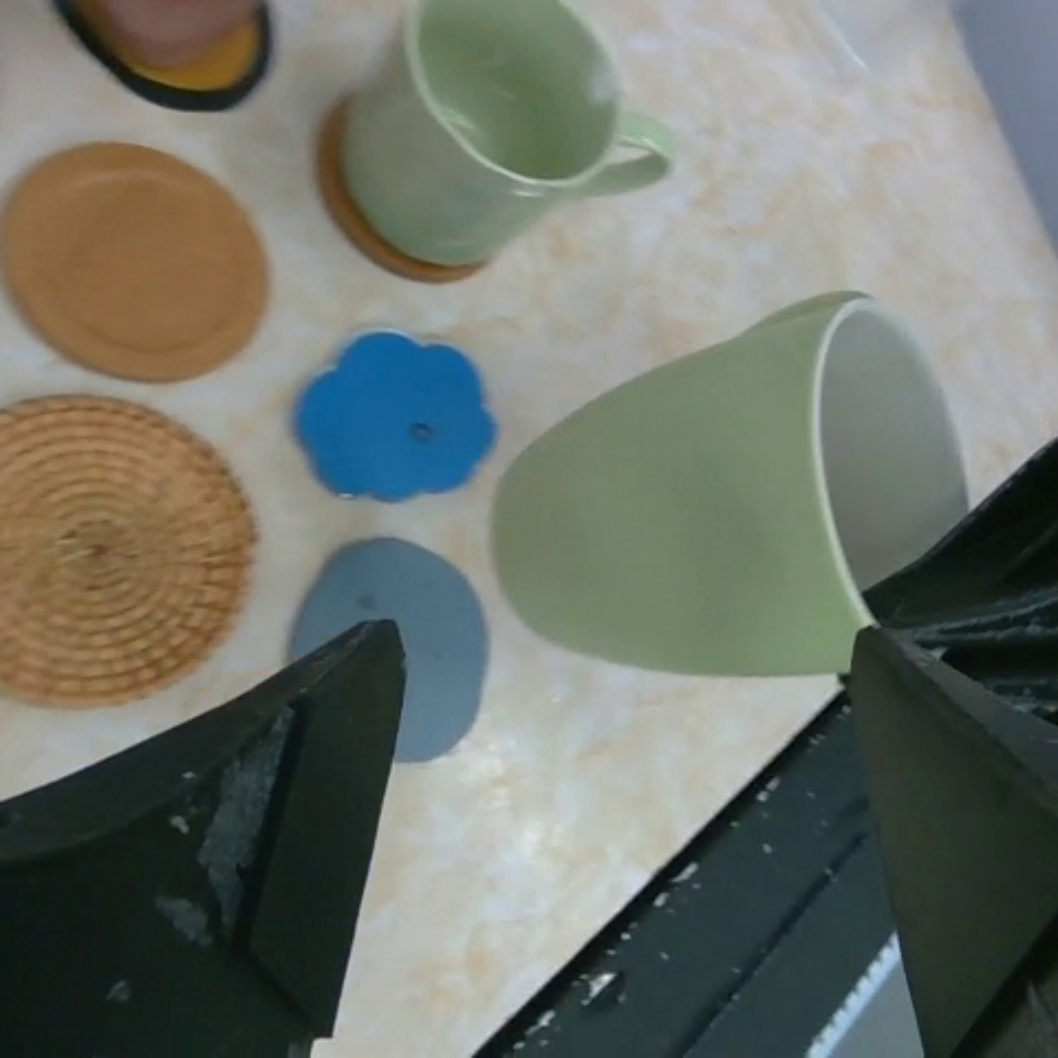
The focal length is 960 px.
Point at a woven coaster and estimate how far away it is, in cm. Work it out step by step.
Pixel: (78, 547)
Edge pixels: (76, 395), (76, 706)
Size in the image = 706 - 395 = 311 px
Physical size ≈ 10.6 cm
Distance from the camera = focal length · physical size / size in the image = 960 · 10.6 / 311 = 32.7 cm
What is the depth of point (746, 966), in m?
0.453
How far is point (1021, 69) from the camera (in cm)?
73.2
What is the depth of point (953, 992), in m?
0.101
